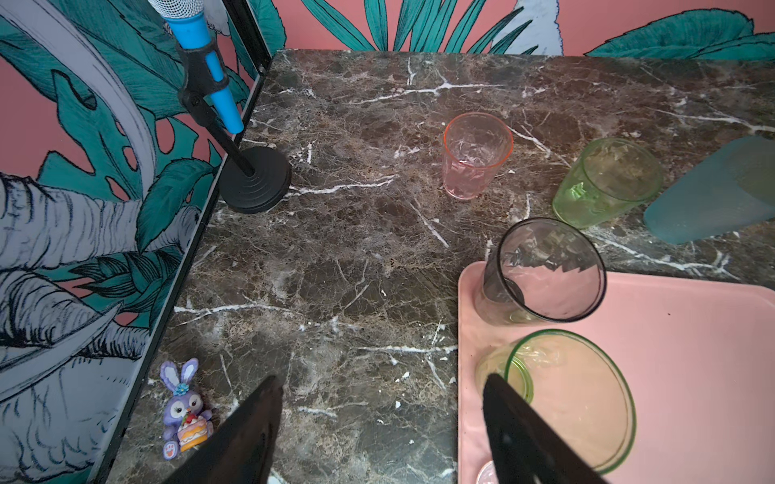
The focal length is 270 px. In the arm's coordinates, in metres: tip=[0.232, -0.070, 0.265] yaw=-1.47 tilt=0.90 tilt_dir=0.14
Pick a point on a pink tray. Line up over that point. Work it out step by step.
Pink tray: at (684, 333)
Going straight down, the gripper lands at: (387, 376)
Gap right in the picture ≈ 0.349 m
Gap up in the picture ≈ 0.040 m
Picture right, in the arm's axes = (cos(yaw), sin(yaw)) = (cos(-1.47), sin(-1.47)) = (0.101, -0.995)
Picture up, in the arm's axes = (-sin(yaw), cos(yaw)) = (0.995, 0.101)
Move = gap right · picture right + gap up · picture up = 0.349 · (0.101, -0.995) + 0.040 · (0.995, 0.101) = (0.075, -0.343) m
New position = tip + move = (0.232, -0.070) + (0.075, -0.343) = (0.307, -0.413) m
Length of the move = √(0.075² + (-0.343)²) = 0.351 m
Lined up before the move (within 0.02 m)? 0.351 ≥ 0.02, so no
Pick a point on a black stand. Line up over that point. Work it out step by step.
Black stand: at (254, 182)
Going straight down, the gripper lands at: (387, 376)
Gap right in the picture ≈ -0.202 m
Gap up in the picture ≈ 0.255 m
Picture right, in the arm's axes = (cos(yaw), sin(yaw)) = (cos(-1.47), sin(-1.47)) = (0.101, -0.995)
Picture up, in the arm's axes = (-sin(yaw), cos(yaw)) = (0.995, 0.101)
Move = gap right · picture right + gap up · picture up = -0.202 · (0.101, -0.995) + 0.255 · (0.995, 0.101) = (0.233, 0.227) m
New position = tip + move = (0.232, -0.070) + (0.233, 0.227) = (0.465, 0.157) m
Length of the move = √(0.233² + 0.227²) = 0.325 m
Lined up before the move (within 0.02 m)? 0.325 ≥ 0.02, so no
